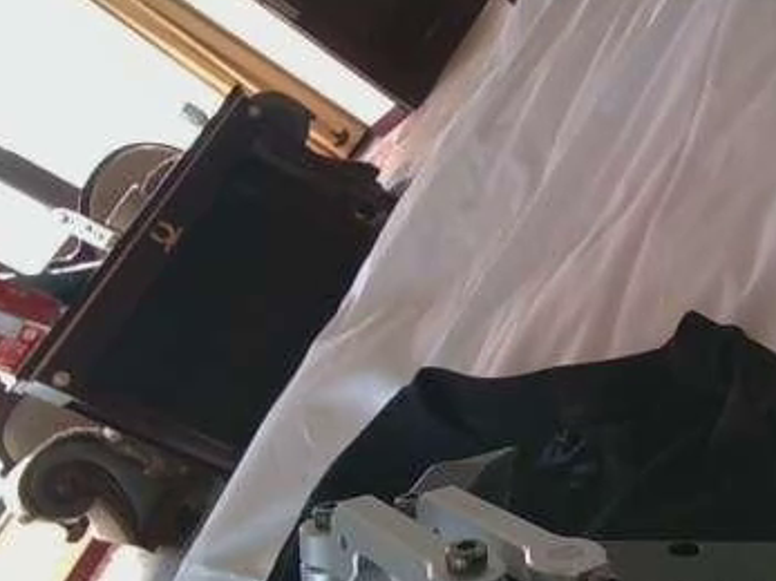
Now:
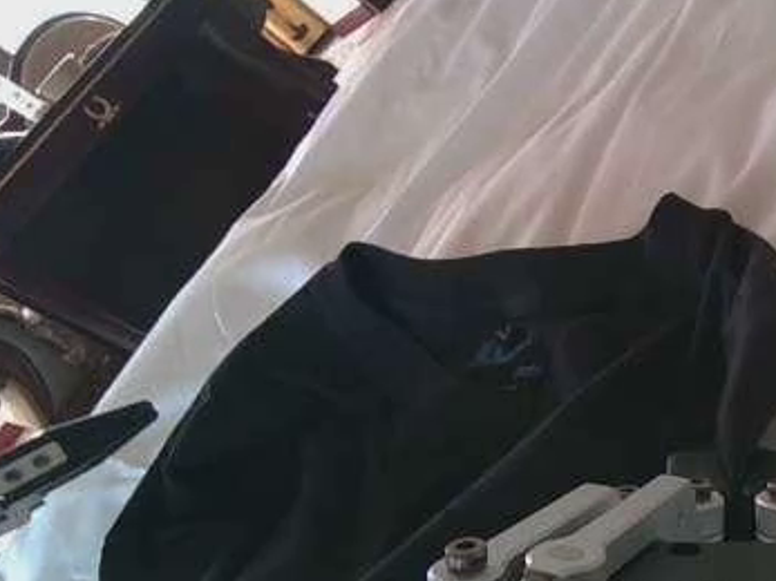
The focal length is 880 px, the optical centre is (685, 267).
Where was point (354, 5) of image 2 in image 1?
[389, 106]
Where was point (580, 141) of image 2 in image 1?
[612, 259]
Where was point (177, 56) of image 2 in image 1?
[232, 176]
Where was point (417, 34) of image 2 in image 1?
[459, 158]
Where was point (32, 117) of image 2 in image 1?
[104, 247]
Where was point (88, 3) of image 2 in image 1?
[146, 135]
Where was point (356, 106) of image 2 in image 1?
[411, 228]
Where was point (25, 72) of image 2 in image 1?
[94, 204]
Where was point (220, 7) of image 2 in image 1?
[268, 125]
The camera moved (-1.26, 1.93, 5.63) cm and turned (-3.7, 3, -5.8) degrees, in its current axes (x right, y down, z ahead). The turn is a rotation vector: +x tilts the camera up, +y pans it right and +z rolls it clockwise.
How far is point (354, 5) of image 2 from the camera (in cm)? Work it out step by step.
Match in image 1: (389, 106)
Lens distortion: small
With the camera's turn undone = (389, 106) rotated by (3.7, -3, 5.8) degrees = (353, 10)
Parallax in y = 10 - 5 = 5 px, too small to triangulate
Depth by eye ≈ 467.2 cm
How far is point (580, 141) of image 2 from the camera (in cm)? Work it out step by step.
Match in image 1: (612, 259)
Lens distortion: small
With the camera's turn undone = (612, 259) rotated by (3.7, -3, 5.8) degrees = (569, 192)
Parallax in y = 192 - 141 = 51 px
Pixels from centre = 192 - 267 = -75 px
Depth = (focal length × move down - pixels from centre × move ahead) / parallax = (880 × 1.93 - (-75) × 5.63) / 51 = (1698.4 - (-422.25)) / 51 = 2120.65 / 51 = 41.6 cm
